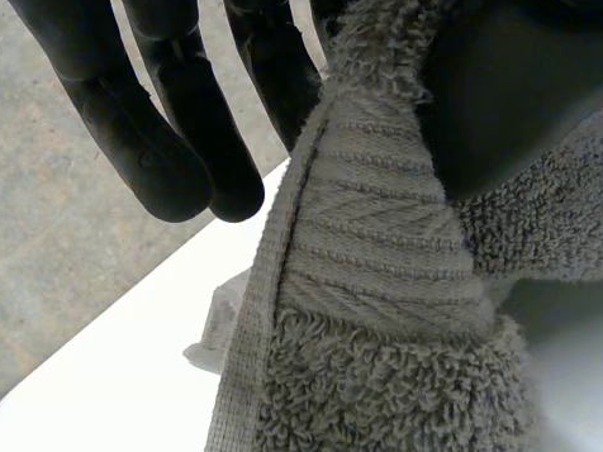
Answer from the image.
Q: How far off is the point at (103,423) from whoever took this picture in millimeters? Use a full sentence.
A: The point at (103,423) appears at a camera distance of 423 mm.
Q: Tell me the distance from the viewpoint to the point at (39,429). Report lengths in millimeters. Use a full sentence.
A: The z-distance from the camera to the point at (39,429) is 486 mm.
Q: What depth would a depth sensor at the camera report for the point at (5,65) in millimeters? Use a full sentence.
A: Looking through the camera, the point at (5,65) is about 541 mm away.
Q: Give me the depth of the point at (209,248). Report lengths in millimeters. Use a full sentence.
A: The point at (209,248) appears at a camera distance of 599 mm.
Q: Determine whether the point at (160,347) is located at a distance greater than 920 mm from the camera. Yes or no?
A: no
